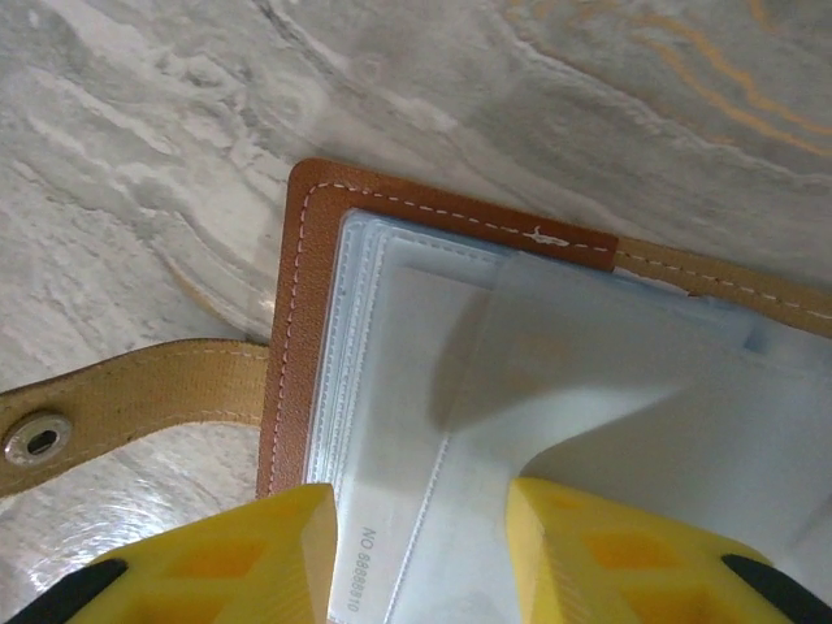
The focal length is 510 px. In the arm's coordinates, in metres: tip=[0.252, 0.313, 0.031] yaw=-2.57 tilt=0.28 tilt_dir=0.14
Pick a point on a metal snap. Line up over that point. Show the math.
Metal snap: at (37, 440)
Spot straight below the gripper: (434, 475)
Gap right in the image ≈ -0.062 m
Gap up in the image ≈ 0.018 m
Image right, in the arm's axes = (cos(yaw), sin(yaw)) = (cos(-2.57), sin(-2.57)) = (-0.841, -0.541)
Image up, in the arm's axes = (-sin(yaw), cos(yaw)) = (0.541, -0.841)
Move = gap right × image right + gap up × image up = -0.062 × (-0.841, -0.541) + 0.018 × (0.541, -0.841) = (0.062, 0.018) m
New position = tip + move = (0.252, 0.313) + (0.062, 0.018) = (0.314, 0.331) m
Distance to move = √(0.062² + 0.018²) = 0.065 m
Already lined up (within 0.02 m)? 0.065 ≥ 0.02, so no
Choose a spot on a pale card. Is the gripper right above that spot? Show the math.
Pale card: at (377, 527)
Spot straight below the gripper: (434, 475)
Gap right in the image ≈ -0.013 m
Gap up in the image ≈ -0.015 m
Image right, in the arm's axes = (cos(yaw), sin(yaw)) = (cos(-2.57), sin(-2.57)) = (-0.841, -0.541)
Image up, in the arm's axes = (-sin(yaw), cos(yaw)) = (0.541, -0.841)
Move = gap right × image right + gap up × image up = -0.013 × (-0.841, -0.541) + (-0.015) × (0.541, -0.841) = (0.003, 0.020) m
New position = tip + move = (0.252, 0.313) + (0.003, 0.020) = (0.255, 0.333) m
Distance to move = √(0.003² + 0.020²) = 0.02022 m
Lined up (within 0.02 m)? 0.02022 ≥ 0.02, so no
